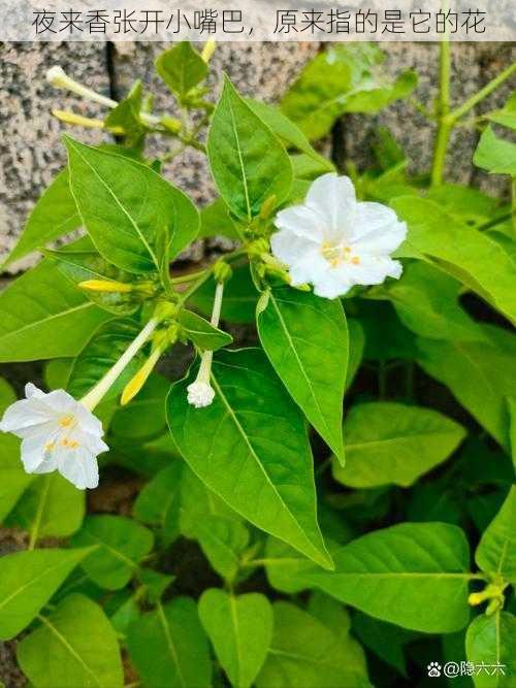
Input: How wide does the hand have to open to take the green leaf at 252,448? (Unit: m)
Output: 0.031
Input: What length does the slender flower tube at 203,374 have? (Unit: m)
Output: 0.033
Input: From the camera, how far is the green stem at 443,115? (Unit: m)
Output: 0.431
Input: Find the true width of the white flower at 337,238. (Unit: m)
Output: 0.032
